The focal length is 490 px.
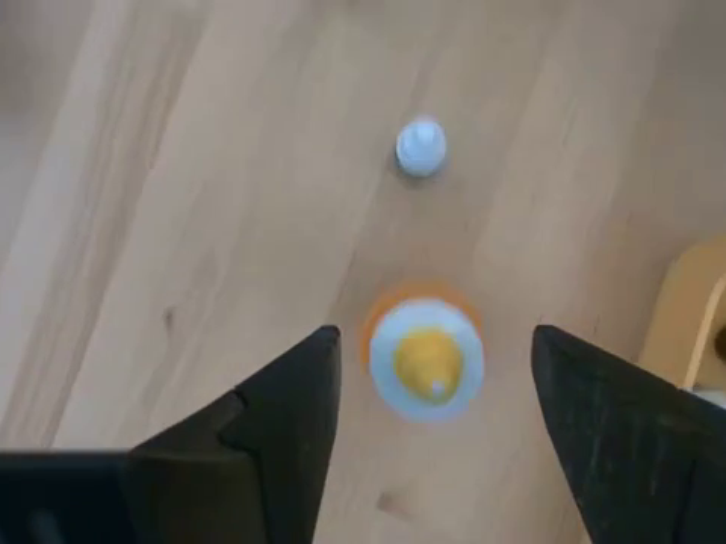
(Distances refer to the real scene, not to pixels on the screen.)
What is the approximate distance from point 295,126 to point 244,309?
3.11 inches

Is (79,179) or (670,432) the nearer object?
(670,432)

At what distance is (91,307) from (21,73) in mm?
103

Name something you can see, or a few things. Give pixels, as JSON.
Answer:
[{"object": "yellow food coloring bottle", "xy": [421, 363]}]

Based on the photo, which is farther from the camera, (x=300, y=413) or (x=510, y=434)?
(x=510, y=434)

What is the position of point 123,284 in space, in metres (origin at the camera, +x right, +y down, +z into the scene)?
(-0.100, 0.005, 0.209)

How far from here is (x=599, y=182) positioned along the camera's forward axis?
0.199 metres

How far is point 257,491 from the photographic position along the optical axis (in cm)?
6.2

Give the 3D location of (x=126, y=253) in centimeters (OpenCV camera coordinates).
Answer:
(-9.9, -0.8, 20.9)

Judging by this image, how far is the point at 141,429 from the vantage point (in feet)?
0.686

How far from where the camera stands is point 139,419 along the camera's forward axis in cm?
20.9

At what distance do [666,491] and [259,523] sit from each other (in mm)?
54

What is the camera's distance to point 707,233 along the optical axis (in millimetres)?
197

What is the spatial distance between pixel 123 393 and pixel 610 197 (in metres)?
0.220

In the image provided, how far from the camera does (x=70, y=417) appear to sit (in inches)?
8.29

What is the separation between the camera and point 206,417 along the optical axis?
6.5cm

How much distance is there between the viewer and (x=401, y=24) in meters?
0.203
